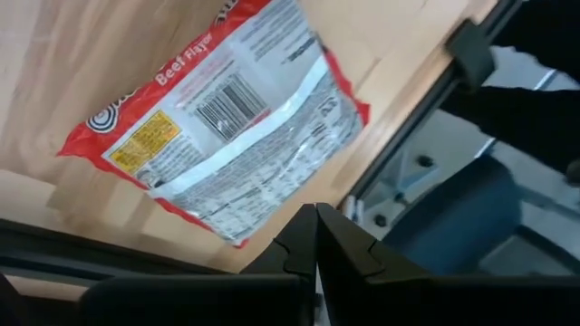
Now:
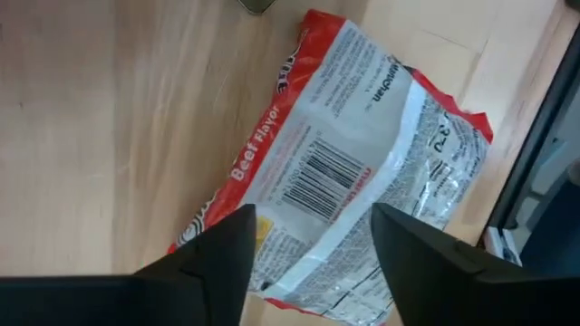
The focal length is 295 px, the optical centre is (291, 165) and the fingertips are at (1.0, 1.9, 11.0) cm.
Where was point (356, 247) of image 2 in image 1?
[242, 168]
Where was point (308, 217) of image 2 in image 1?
[211, 134]
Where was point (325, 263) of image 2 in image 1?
[214, 175]
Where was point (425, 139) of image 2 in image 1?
[316, 103]
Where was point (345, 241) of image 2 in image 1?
[235, 161]
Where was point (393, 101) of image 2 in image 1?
[302, 65]
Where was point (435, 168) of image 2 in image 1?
[317, 127]
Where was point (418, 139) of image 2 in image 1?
[310, 99]
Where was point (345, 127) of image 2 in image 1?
[261, 71]
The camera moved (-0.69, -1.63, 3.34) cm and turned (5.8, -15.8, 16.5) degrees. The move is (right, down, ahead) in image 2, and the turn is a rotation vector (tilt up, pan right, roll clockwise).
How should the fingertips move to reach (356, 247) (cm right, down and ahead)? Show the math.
In image 1: (242, 168)
Lens distortion: small
Corrected for the turn = (242, 168) rotated by (-5.8, 15.8, -16.5) degrees = (330, 200)
Disparity in y = 200 - 247 = -47 px
Pixels from centre = 200 - 165 = 35 px
Depth = (focal length × move down - pixels from centre × move ahead) / disparity = (295 × (-1.63) - 35 × 3.34) / (-47) = (-480.85 - 116.9) / (-47) = -597.75 / (-47) = 12.7 cm
Right of the camera = (x - centre x) × depth / focal length = (356 - 291) × 12.7 / 295 = 2.8 cm
Down from the camera = (y - centre y) × depth / focal length = (247 - 165) × 12.7 / 295 = 3.5 cm
From the fingertips = (right, down, depth) - fingertips = (2.8, 3.5, 12.7) - (1.0, 1.9, 11.0) = (1.8, 1.6, 1.7) cm
Between the fingers? no
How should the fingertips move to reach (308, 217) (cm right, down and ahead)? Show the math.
In image 1: (211, 134)
Lens distortion: small
Corrected for the turn = (211, 134) rotated by (-5.8, 15.8, -16.5) degrees = (292, 176)
Disparity in y = 176 - 217 = -41 px
Pixels from centre = 176 - 165 = 11 px
Depth = (focal length × move down - pixels from centre × move ahead) / disparity = (295 × (-1.63) - 11 × 3.34) / (-41) = (-480.85 - 36.74) / (-41) = -517.59 / (-41) = 12.6 cm
Right of the camera = (x - centre x) × depth / focal length = (308 - 291) × 12.6 / 295 = 0.7 cm
Down from the camera = (y - centre y) × depth / focal length = (217 - 165) × 12.6 / 295 = 2.2 cm
From the fingertips = (right, down, depth) - fingertips = (0.7, 2.2, 12.6) - (1.0, 1.9, 11.0) = (-0.3, 0.3, 1.6) cm
Between the fingers? maybe
